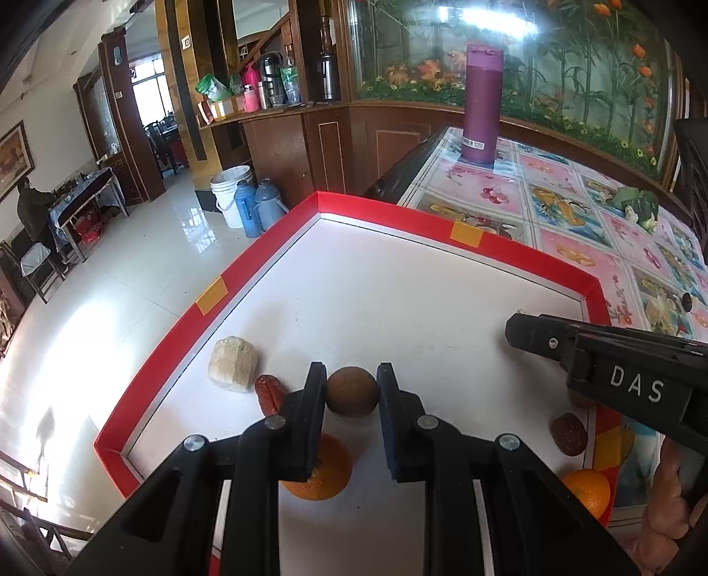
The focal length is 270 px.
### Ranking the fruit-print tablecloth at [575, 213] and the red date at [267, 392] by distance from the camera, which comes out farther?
the fruit-print tablecloth

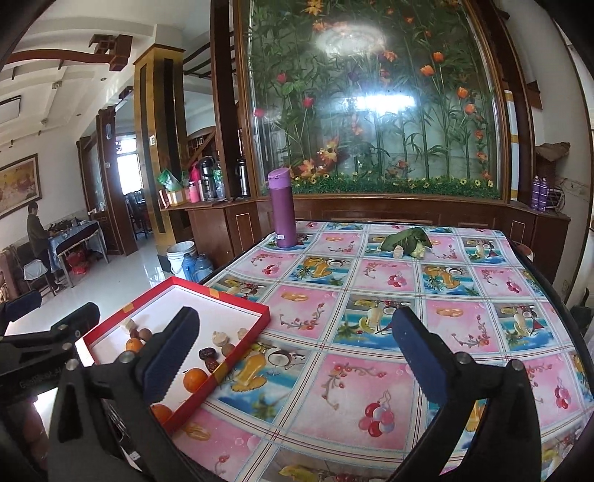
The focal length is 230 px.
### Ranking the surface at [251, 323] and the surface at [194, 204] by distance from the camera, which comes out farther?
the surface at [194, 204]

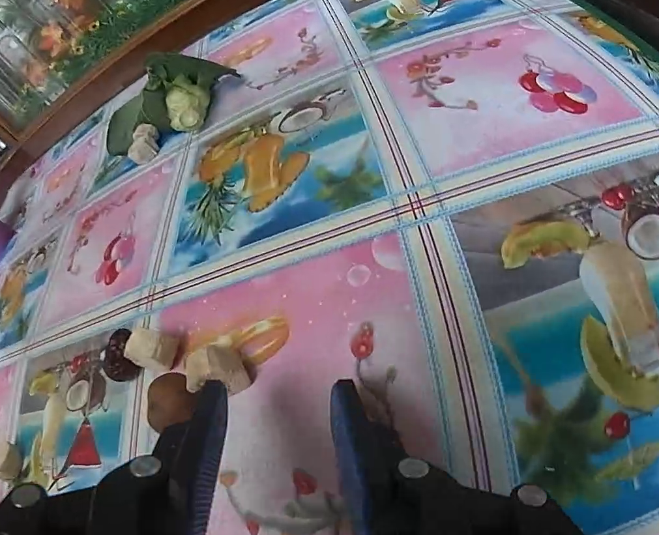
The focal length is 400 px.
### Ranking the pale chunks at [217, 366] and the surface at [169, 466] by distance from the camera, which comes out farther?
the pale chunks at [217, 366]

